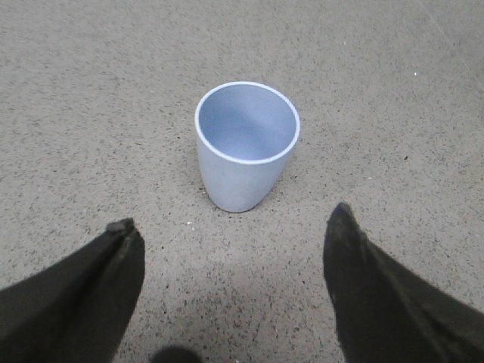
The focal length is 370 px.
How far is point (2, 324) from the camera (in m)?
0.06
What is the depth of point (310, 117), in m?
0.43
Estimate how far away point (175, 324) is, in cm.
29.0
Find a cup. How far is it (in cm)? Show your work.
Pixel: (246, 120)
Endpoints: (244, 81), (254, 206)
Apparent size = √((254 − 244)² + (206 − 81)²) = 125 px
Physical size ≈ 11.0 cm
Distance from the camera = focal length × physical size ÷ apparent size = 370 × 11.0 ÷ 125 = 32.6 cm
